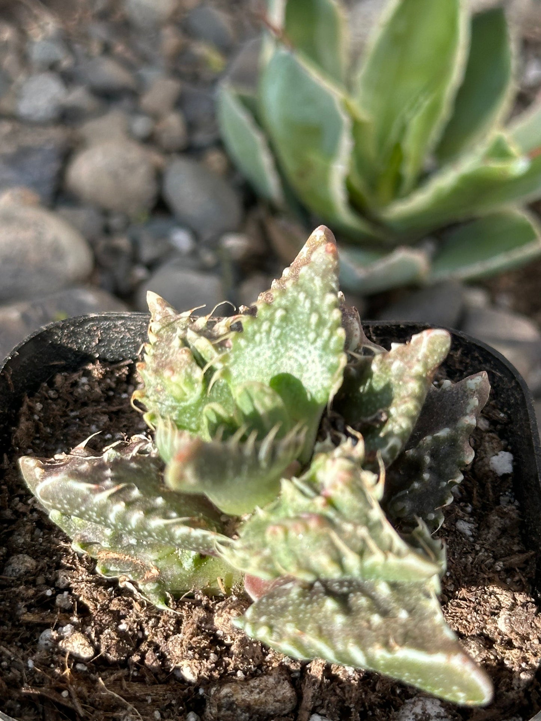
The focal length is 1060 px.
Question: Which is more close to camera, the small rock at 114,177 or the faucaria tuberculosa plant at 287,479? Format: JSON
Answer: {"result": "faucaria tuberculosa plant"}

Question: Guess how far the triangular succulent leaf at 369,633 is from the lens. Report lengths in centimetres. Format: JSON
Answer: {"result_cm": 12.3}

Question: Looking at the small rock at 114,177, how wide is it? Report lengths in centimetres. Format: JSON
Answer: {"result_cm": 2.8}

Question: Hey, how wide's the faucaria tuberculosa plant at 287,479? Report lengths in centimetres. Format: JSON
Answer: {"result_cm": 5.9}

